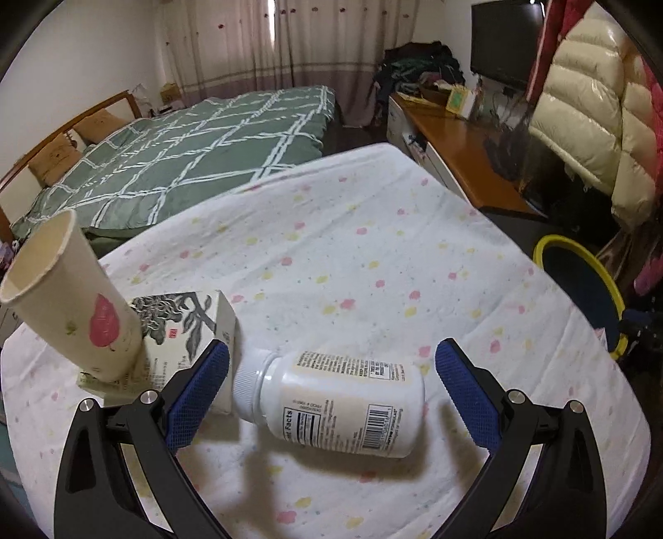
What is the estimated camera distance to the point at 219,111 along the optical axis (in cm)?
133.0

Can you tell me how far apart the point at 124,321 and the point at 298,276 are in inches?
4.98

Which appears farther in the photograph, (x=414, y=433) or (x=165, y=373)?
(x=165, y=373)

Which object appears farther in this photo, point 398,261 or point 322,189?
point 322,189

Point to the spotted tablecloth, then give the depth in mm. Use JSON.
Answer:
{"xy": [373, 257], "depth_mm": 201}

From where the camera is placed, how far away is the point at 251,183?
236 mm

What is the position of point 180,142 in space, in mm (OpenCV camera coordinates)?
(-738, -651, 989)

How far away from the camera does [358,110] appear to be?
235.3 centimetres

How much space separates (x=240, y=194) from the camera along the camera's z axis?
22.8 centimetres

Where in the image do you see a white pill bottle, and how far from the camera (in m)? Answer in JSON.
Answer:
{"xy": [336, 409], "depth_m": 0.089}

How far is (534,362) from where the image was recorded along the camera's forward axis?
134mm

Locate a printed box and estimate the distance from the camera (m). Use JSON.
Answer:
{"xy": [187, 328], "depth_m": 0.129}

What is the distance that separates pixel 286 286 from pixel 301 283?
0.037 feet

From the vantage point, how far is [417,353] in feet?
0.489

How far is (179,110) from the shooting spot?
1.620 m

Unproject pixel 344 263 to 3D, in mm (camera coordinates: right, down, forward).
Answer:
(12, -7, 198)

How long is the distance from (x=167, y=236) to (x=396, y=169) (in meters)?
0.248

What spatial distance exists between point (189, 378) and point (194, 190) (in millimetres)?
691

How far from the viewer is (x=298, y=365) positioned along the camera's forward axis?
103mm

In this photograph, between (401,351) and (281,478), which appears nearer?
(281,478)
